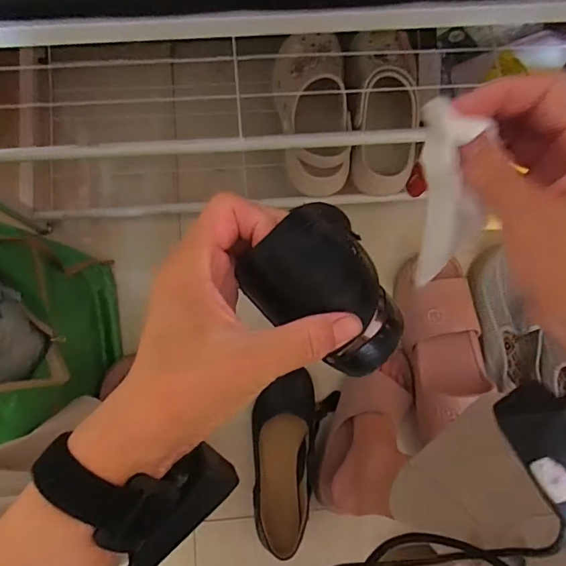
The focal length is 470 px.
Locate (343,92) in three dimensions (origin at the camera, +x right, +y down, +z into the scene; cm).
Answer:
(8.5, -26.9, 66.2)

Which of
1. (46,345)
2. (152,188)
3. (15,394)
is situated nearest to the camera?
(15,394)

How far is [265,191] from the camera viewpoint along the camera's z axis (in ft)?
2.46

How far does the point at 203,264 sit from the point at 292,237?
0.169ft

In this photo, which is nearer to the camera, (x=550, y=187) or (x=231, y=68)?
(x=550, y=187)

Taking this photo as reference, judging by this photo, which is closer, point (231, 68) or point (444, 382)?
point (444, 382)

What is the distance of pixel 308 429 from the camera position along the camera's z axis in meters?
0.70

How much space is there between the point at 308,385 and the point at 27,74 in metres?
0.65

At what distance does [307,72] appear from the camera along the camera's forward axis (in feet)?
2.25

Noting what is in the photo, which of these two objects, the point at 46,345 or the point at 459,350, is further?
the point at 459,350

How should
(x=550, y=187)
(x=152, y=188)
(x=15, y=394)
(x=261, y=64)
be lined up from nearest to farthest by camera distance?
(x=550, y=187) → (x=15, y=394) → (x=261, y=64) → (x=152, y=188)

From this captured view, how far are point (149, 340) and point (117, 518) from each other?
3.22 inches

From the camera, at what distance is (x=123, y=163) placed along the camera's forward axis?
0.83 m

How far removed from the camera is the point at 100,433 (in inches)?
8.39

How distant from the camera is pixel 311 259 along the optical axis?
0.817 ft

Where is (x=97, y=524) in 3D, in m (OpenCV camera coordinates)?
(-0.083, 0.109, 0.211)

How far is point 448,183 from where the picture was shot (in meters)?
0.24

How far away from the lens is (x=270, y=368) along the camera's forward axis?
0.21 m

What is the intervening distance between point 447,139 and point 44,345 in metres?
0.47

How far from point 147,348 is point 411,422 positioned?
57.2 cm

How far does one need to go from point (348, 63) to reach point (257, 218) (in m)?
0.57

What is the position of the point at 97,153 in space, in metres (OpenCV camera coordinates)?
(-0.215, -0.151, 0.544)

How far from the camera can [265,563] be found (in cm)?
68.9
